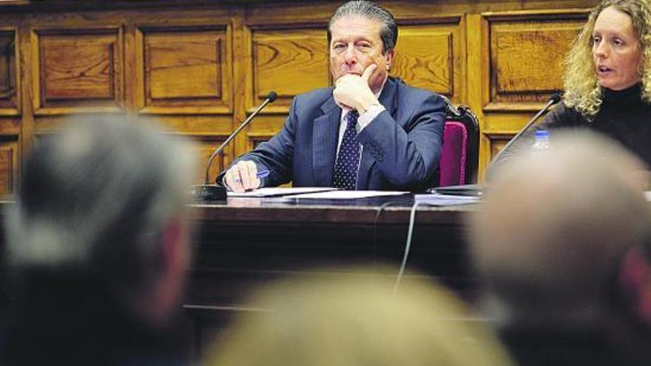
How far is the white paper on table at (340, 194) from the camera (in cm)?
459.4
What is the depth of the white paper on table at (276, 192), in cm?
492.6
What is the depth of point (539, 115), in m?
5.248
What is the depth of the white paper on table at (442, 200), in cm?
404.3
